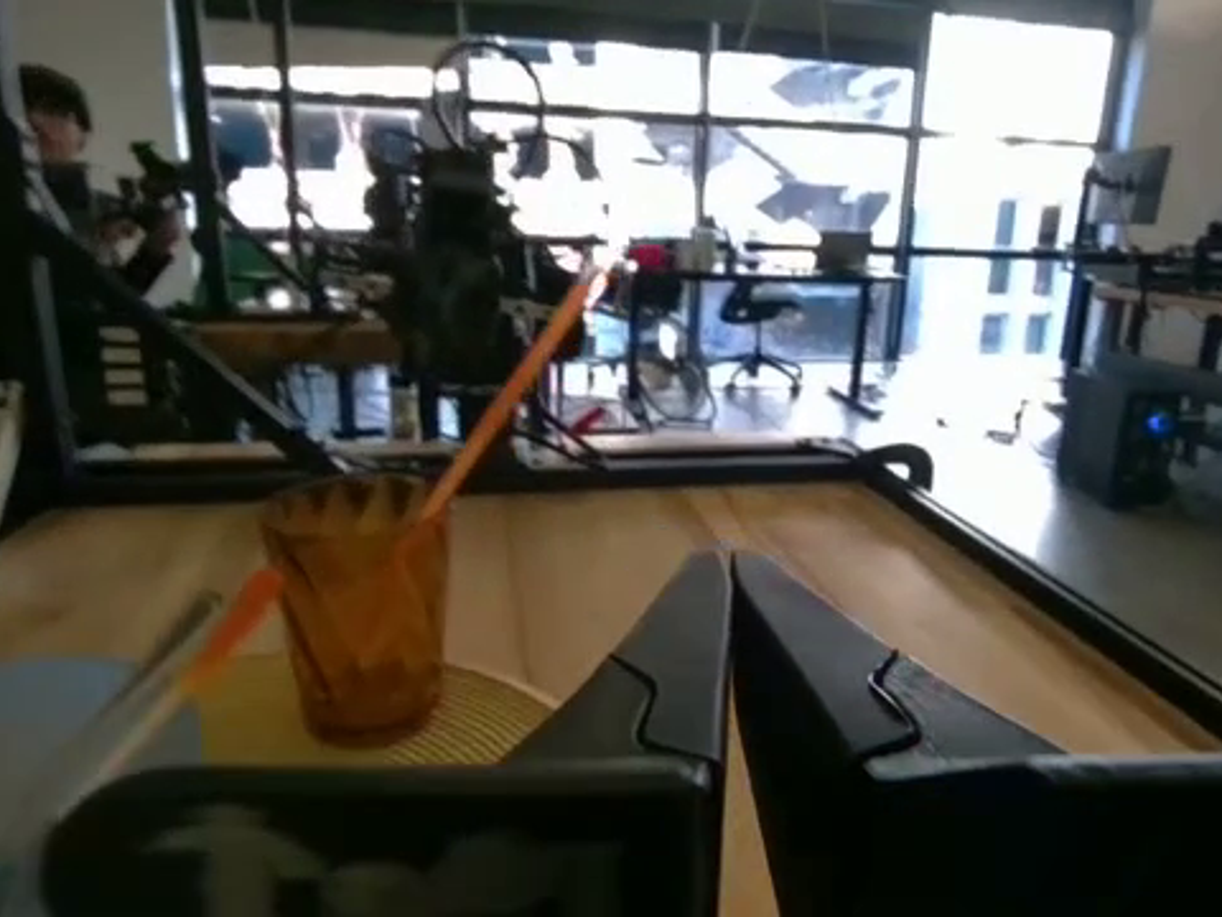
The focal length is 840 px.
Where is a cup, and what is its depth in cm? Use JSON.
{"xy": [355, 551], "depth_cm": 35.0}
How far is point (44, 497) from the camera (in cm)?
65.5
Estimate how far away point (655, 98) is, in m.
4.325
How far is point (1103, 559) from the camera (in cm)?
264.3
